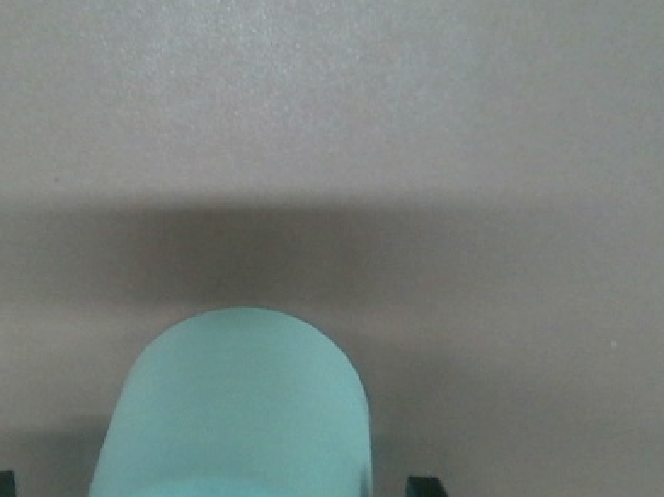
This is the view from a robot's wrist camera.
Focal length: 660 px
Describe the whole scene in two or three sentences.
A smooth, pale mint-green object with a rounded end sits at the bottom of the view against a plain grey surface. Soft, dark shadows stretch across the surface behind it. Small black tips, probably the gripper's, show at the bottom edge on either side of the object.
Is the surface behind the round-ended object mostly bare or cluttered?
Mostly bare
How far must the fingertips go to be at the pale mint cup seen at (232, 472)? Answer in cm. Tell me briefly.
I'd put it at 5.2 centimetres.
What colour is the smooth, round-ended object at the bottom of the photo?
Pale mint green
